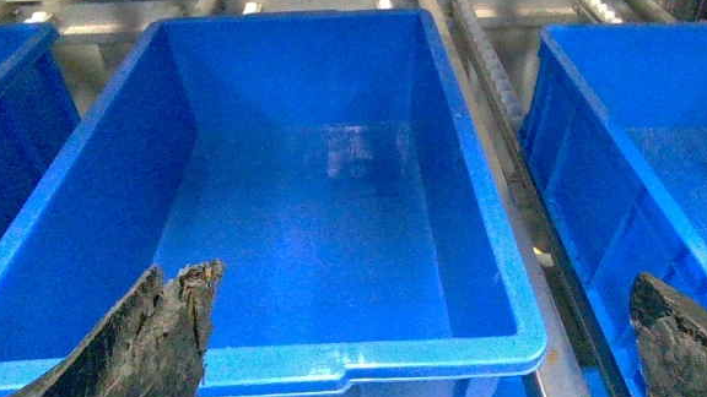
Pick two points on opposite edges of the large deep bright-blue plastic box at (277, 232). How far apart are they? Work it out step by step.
True size ≈ 35.9 cm
Opposite edges: (1, 242), (508, 225)
Apparent size = √((508 - 1)² + (242 - 225)²) = 507 px
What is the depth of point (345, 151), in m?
0.706
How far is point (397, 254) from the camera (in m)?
0.556
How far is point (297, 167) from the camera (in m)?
0.676
